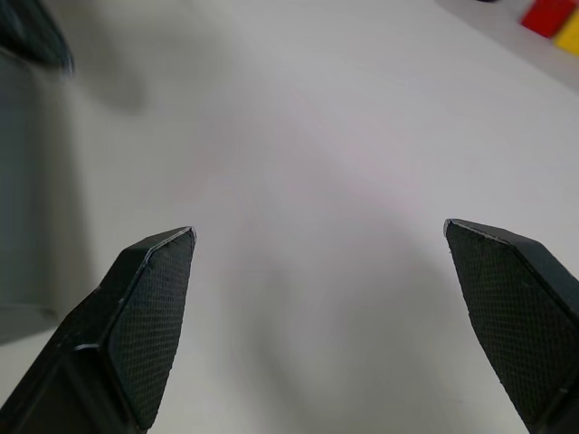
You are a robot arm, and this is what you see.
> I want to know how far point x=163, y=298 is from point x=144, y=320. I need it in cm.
0.9
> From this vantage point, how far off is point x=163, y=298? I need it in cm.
7.7
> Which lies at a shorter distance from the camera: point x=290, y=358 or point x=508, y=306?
point x=508, y=306
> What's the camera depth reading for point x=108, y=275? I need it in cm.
6.8
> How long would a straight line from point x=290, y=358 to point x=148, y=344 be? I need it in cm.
9.0
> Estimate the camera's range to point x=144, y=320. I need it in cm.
6.8
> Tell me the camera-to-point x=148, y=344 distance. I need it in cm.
6.9
